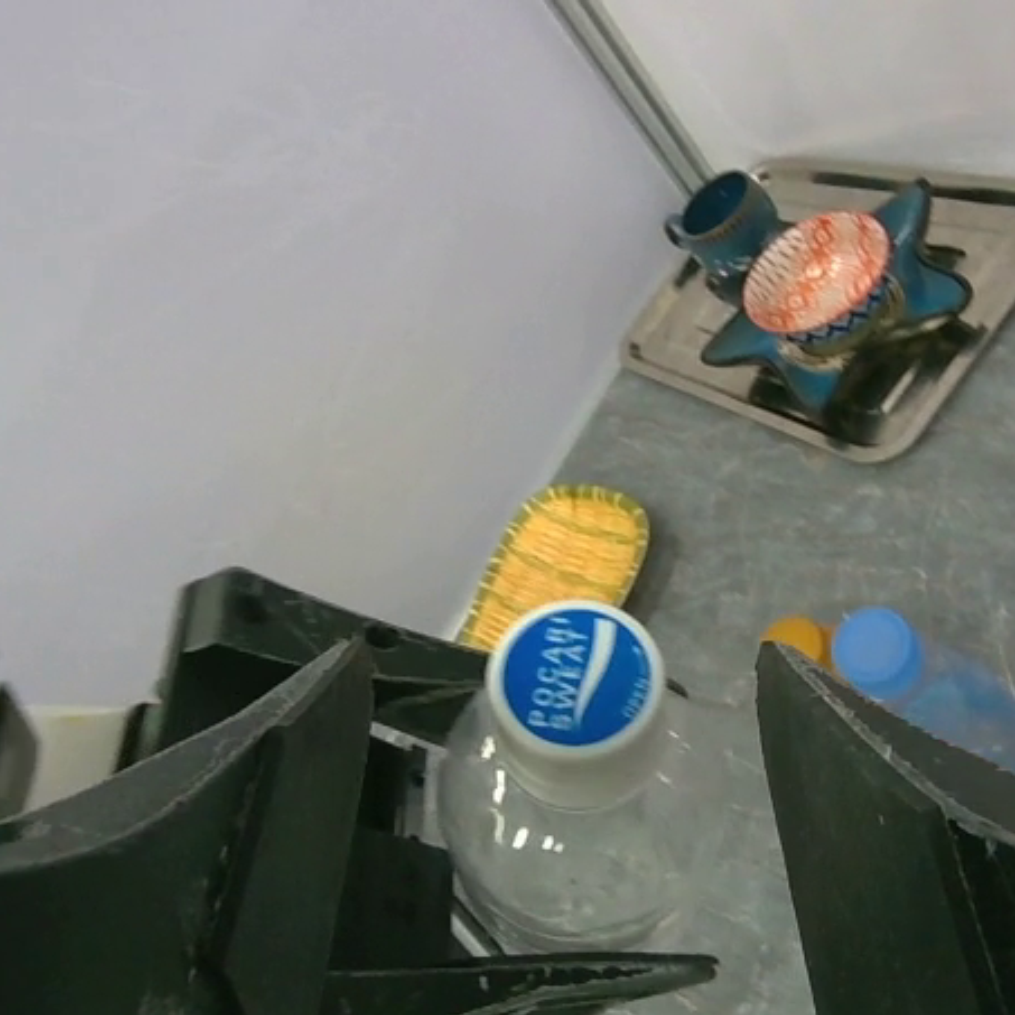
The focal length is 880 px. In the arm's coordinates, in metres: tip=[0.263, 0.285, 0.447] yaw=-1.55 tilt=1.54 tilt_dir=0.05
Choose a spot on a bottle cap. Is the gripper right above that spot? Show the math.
Bottle cap: at (576, 671)
Where the gripper would land: (564, 661)
Offset right in the image ≈ 0.003 m
Offset up in the image ≈ -0.003 m
Image right, in the arm's axes = (cos(yaw), sin(yaw)) = (cos(-1.55), sin(-1.55)) = (0.021, -1.000)
Image up, in the arm's axes = (-sin(yaw), cos(yaw)) = (1.000, 0.021)
Move = offset right · image right + offset up · image up = 0.003 · (0.021, -1.000) + (-0.003) · (1.000, 0.021) = (-0.003, -0.003) m
Goal = tip + move = (0.263, 0.285) + (-0.003, -0.003) = (0.260, 0.282) m
Length of the move = √((-0.003)² + (-0.003)²) = 0.004 m
Lined up (within 0.02 m)? 0.004 < 0.02, so yes
